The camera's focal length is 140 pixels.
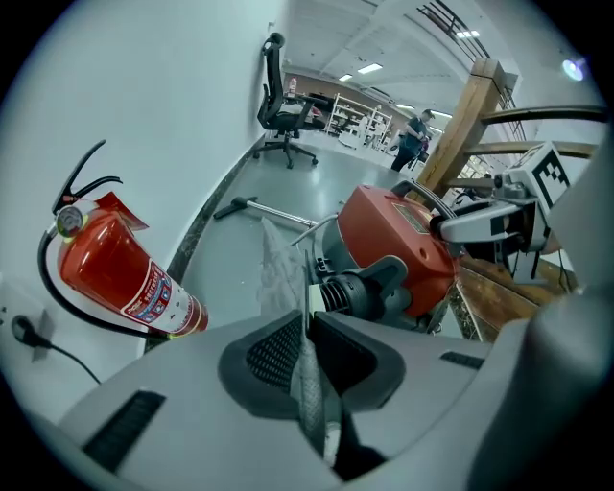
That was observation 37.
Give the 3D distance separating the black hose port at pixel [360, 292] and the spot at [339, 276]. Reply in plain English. Approximately 2.8 centimeters.
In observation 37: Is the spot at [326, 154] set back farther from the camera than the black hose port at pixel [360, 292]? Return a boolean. true
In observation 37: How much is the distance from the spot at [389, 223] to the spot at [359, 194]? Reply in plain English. approx 6.5 centimeters
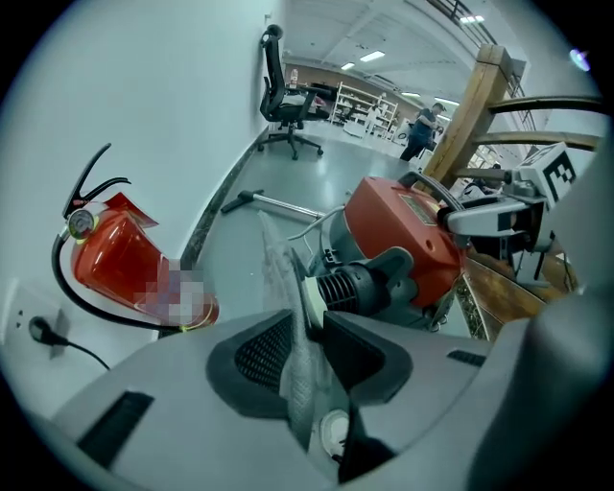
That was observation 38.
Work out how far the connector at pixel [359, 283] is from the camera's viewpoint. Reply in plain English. It's about 13.2 centimeters away.
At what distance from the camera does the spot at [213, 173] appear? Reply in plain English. Somewhere near 57.3 centimeters.
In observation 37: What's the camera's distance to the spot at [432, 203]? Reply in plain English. Somewhere near 16.0 centimeters.
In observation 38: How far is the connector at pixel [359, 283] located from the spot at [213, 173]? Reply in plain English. Around 75.8 centimeters, point to point.
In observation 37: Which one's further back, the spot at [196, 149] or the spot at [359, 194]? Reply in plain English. The spot at [196, 149] is the farther one.
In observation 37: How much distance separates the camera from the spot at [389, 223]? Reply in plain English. Close to 14.0 centimeters.
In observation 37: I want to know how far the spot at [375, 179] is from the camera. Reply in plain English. About 169.1 centimeters from the camera.
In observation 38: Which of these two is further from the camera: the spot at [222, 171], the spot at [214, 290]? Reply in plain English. The spot at [222, 171] lies farther out.
